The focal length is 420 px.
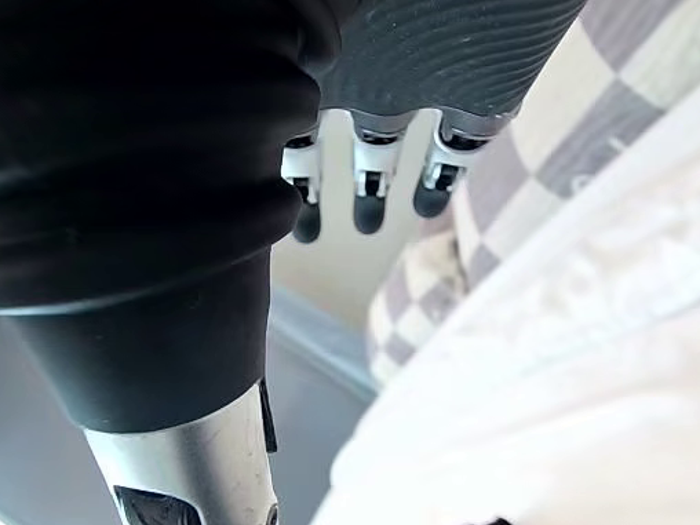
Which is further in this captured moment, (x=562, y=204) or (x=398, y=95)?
(x=562, y=204)

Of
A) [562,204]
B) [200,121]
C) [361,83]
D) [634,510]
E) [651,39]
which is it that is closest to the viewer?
[200,121]

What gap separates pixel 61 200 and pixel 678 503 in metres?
0.25

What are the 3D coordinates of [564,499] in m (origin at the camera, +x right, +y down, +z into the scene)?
(0.132, 0.147, 0.253)

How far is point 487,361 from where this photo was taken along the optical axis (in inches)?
19.34

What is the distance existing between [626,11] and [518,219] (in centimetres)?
26.7

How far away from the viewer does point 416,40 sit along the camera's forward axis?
8.8 centimetres

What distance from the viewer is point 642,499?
0.653 ft

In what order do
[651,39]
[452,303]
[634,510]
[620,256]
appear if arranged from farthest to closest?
1. [452,303]
2. [651,39]
3. [620,256]
4. [634,510]

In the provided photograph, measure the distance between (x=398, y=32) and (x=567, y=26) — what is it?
0.04m

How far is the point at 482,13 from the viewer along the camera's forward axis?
8.3cm

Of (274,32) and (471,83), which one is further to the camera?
(471,83)

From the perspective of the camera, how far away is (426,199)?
185 millimetres

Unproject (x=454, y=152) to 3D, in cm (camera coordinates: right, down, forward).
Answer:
(3.6, -3.8, 15.3)

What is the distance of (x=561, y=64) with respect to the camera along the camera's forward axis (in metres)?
0.54

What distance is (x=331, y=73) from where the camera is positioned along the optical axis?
100 mm

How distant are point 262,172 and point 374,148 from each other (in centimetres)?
9.4

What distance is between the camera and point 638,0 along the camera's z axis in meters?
0.46

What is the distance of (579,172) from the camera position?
1.836 feet

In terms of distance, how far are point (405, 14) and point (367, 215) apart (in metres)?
0.11

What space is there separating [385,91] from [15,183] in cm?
8.3

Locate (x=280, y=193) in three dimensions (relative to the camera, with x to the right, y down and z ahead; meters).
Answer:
(-0.010, -0.010, 0.060)

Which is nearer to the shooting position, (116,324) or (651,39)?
(116,324)
